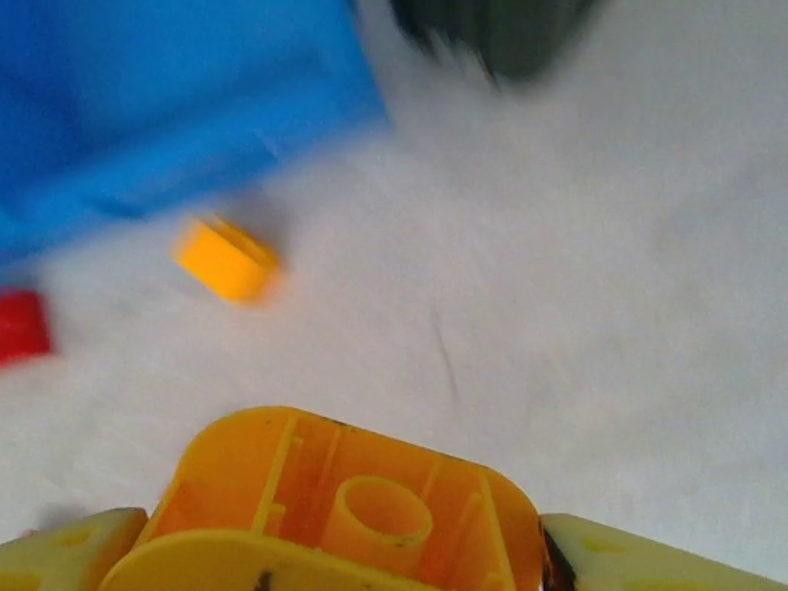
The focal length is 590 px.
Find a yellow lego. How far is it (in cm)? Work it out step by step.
Position in the image: (215, 252)
Opposite edges: (187, 233), (267, 288)
Apparent size = sqrt((267 - 187)^2 + (288 - 233)^2) = 97 px
Actual size ≈ 3.8 cm
Depth = focal length * actual size / apparent size = 590 * 3.8 / 97 = 23.1 cm
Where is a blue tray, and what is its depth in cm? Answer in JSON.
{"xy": [42, 99], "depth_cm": 27.0}
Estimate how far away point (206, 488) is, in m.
0.094
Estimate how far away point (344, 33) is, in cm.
18.1
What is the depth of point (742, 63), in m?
0.208
